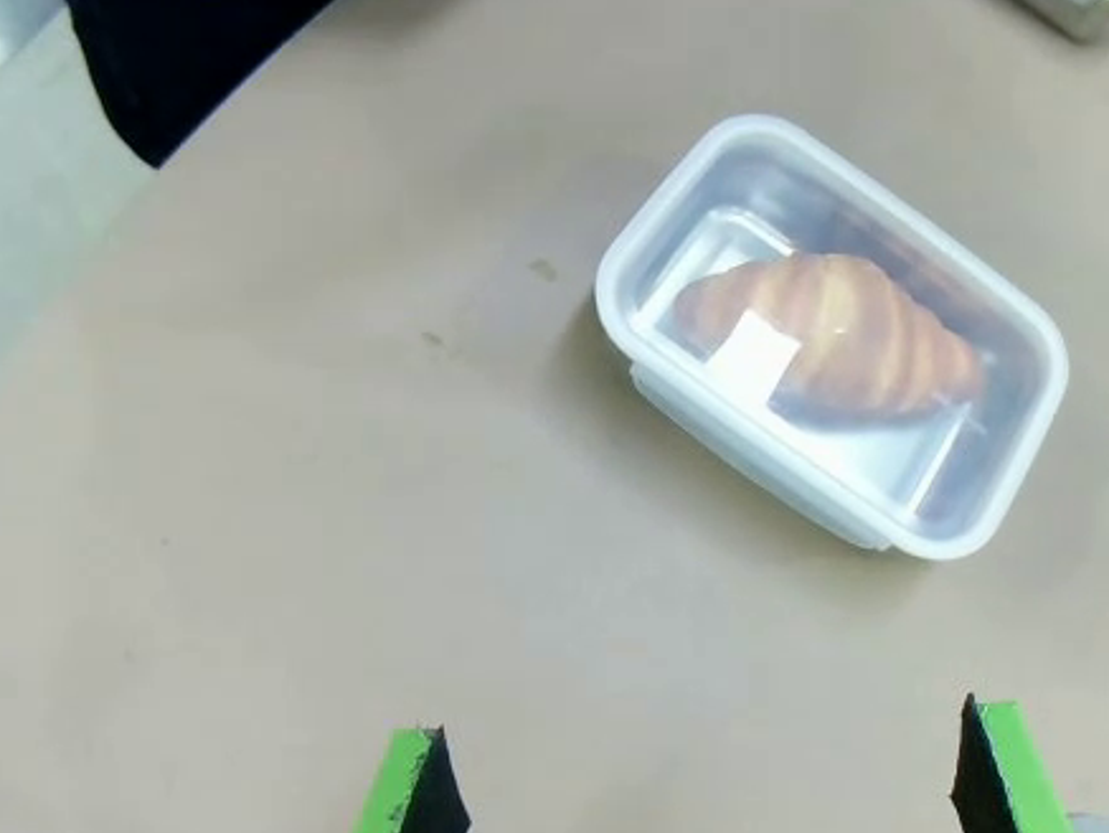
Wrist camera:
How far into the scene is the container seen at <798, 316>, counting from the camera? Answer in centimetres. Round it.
Depth: 38cm.

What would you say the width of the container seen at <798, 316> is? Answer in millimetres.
About 136mm.

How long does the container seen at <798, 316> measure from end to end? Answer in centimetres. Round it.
Best guess, 19cm.

